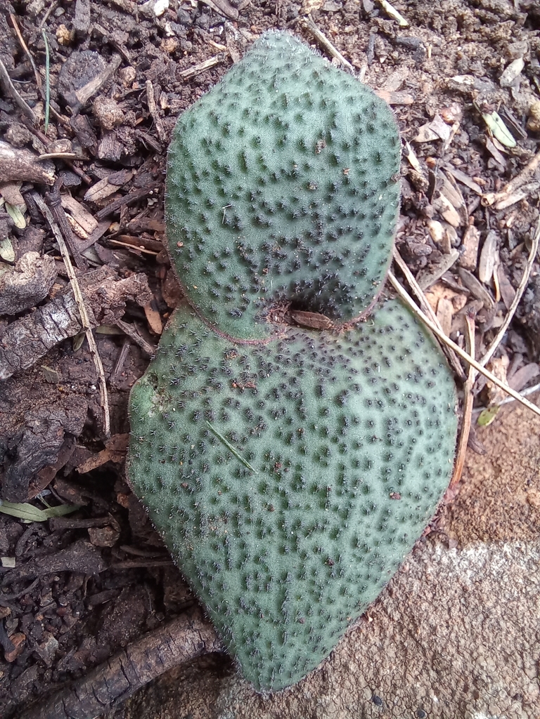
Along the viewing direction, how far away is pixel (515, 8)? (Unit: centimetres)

approx. 18.9 centimeters

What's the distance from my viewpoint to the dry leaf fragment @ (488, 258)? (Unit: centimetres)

approx. 18.4 centimeters

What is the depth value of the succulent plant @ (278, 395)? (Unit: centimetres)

approx. 15.4 centimeters

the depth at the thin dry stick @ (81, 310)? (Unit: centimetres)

approx. 15.5 centimeters

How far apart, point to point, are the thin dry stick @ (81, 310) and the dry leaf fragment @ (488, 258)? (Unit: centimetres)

approx. 9.7 centimeters

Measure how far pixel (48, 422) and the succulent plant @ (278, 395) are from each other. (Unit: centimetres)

approx. 4.7 centimeters

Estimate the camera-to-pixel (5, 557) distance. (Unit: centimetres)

approx. 16.0 centimeters

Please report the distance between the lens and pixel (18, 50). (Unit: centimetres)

approx. 16.2 centimeters

